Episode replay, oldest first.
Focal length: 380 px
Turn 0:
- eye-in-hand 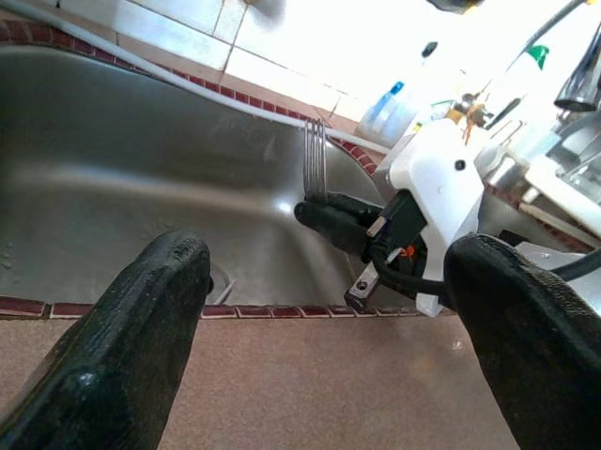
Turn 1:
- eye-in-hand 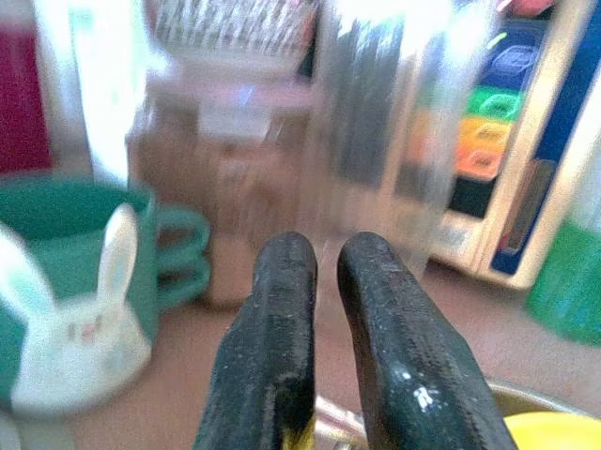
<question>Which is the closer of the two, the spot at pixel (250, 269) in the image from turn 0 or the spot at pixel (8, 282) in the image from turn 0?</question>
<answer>the spot at pixel (8, 282) in the image from turn 0</answer>
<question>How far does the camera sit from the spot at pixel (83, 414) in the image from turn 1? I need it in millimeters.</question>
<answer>~176 millimeters</answer>
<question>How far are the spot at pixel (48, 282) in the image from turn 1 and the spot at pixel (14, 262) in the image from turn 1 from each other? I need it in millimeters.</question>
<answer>~13 millimeters</answer>
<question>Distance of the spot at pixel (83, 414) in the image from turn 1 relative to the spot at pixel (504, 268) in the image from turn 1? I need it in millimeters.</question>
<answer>~288 millimeters</answer>
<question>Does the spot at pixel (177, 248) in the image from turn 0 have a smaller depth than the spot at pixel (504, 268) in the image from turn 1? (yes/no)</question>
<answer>yes</answer>
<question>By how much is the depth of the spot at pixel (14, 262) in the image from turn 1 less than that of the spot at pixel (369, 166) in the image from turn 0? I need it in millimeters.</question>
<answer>379 millimeters</answer>
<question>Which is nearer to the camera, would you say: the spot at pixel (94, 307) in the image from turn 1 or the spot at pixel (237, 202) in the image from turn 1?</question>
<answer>the spot at pixel (94, 307) in the image from turn 1</answer>
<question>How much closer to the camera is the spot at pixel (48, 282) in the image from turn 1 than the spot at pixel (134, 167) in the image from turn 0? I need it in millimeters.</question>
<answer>321 millimeters</answer>
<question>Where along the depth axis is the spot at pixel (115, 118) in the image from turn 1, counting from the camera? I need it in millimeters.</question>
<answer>~276 millimeters</answer>
